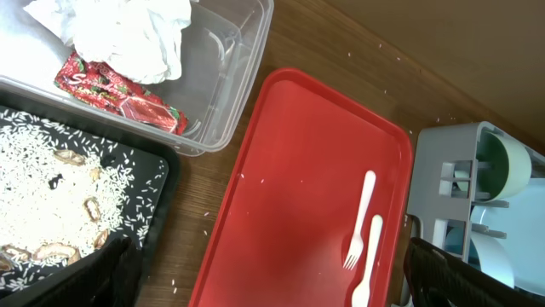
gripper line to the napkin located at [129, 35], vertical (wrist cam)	up 5.8 cm
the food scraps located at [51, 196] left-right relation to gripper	left
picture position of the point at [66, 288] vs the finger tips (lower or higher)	lower
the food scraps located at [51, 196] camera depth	27.8 cm
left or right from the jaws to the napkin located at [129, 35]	left
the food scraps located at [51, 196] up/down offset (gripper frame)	down 8.8 cm
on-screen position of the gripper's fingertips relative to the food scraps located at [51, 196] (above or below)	below
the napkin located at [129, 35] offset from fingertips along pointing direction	23.7 cm
